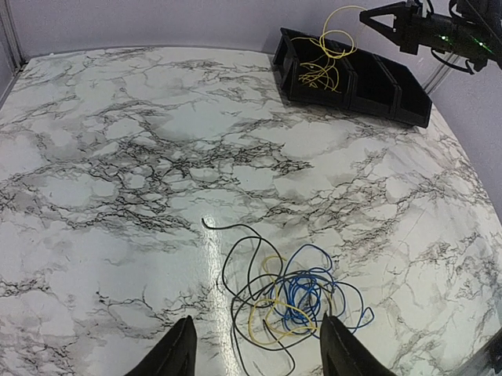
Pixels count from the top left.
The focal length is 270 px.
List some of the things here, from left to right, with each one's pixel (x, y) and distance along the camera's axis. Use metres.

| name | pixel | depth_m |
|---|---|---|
| black cable | [263, 286] | 0.289 |
| blue cable | [303, 291] | 0.297 |
| black plastic bin | [372, 84] | 0.528 |

